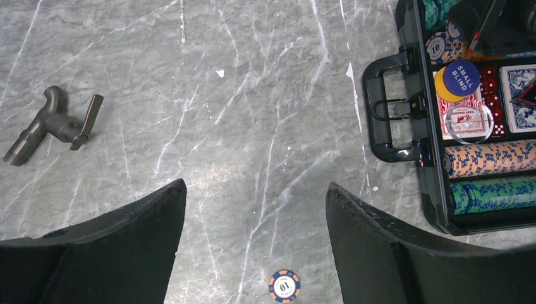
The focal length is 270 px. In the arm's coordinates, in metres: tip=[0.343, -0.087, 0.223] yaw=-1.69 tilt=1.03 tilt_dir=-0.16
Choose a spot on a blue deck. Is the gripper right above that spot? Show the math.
Blue deck: pixel (517, 81)
Going straight down, the gripper lands at: (251, 189)
Offset right in the picture ≈ 0.352 m
Offset up in the picture ≈ 0.147 m
Picture right, in the arm's axes = (cos(yaw), sin(yaw)) = (cos(-1.69), sin(-1.69)) = (-0.119, -0.993)
Picture up, in the arm's axes = (-sin(yaw), cos(yaw)) = (0.993, -0.119)
Move = offset right × picture right + offset up × picture up = 0.352 × (-0.119, -0.993) + 0.147 × (0.993, -0.119) = (0.104, -0.367) m
Target = tip + move = (0.343, -0.087) + (0.104, -0.367) = (0.447, -0.454) m
Length of the move = √(0.104² + (-0.367)²) = 0.381 m
Lined up (within 0.02 m)? 0.381 ≥ 0.02, so no
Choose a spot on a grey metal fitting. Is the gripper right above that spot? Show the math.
Grey metal fitting: pixel (54, 123)
Going straight down, the gripper lands at: (251, 189)
Offset right in the picture ≈ -0.240 m
Offset up in the picture ≈ 0.075 m
Picture right, in the arm's axes = (cos(yaw), sin(yaw)) = (cos(-1.69), sin(-1.69)) = (-0.119, -0.993)
Picture up, in the arm's axes = (-sin(yaw), cos(yaw)) = (0.993, -0.119)
Move = offset right × picture right + offset up × picture up = -0.240 × (-0.119, -0.993) + 0.075 × (0.993, -0.119) = (0.103, 0.229) m
Target = tip + move = (0.343, -0.087) + (0.103, 0.229) = (0.446, 0.142) m
Length of the move = √(0.103² + 0.229²) = 0.251 m
Lined up (within 0.02 m)? 0.251 ≥ 0.02, so no
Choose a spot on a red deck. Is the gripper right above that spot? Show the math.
Red deck: pixel (464, 118)
Going straight down, the gripper lands at: (251, 189)
Offset right in the picture ≈ 0.272 m
Offset up in the picture ≈ 0.094 m
Picture right, in the arm's axes = (cos(yaw), sin(yaw)) = (cos(-1.69), sin(-1.69)) = (-0.119, -0.993)
Picture up, in the arm's axes = (-sin(yaw), cos(yaw)) = (0.993, -0.119)
Move = offset right × picture right + offset up × picture up = 0.272 × (-0.119, -0.993) + 0.094 × (0.993, -0.119) = (0.061, -0.281) m
Target = tip + move = (0.343, -0.087) + (0.061, -0.281) = (0.404, -0.368) m
Length of the move = √(0.061² + (-0.281)²) = 0.288 m
Lined up (within 0.02 m)? 0.288 ≥ 0.02, so no
